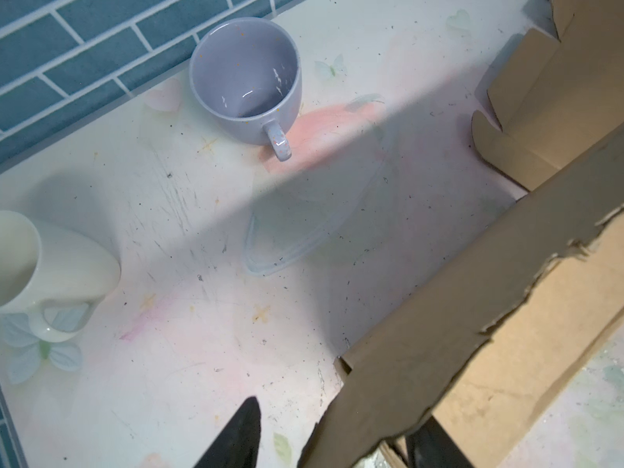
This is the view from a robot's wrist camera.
**Moving the white mug at (x=75, y=273) which way, right or left, would make it more off-centre in the picture? Return JSON.**
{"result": "left"}

**In the camera's view, which way would the white mug at (x=75, y=273) need to slide to line up with the lavender mug at (x=244, y=65): right or left? Return JSON.**
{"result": "right"}

**With pixel x growing to the right, is the gripper's x-coordinate larger or smaller than the lavender mug at (x=244, y=65)'s in the camera image? Return JSON.**
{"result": "larger"}

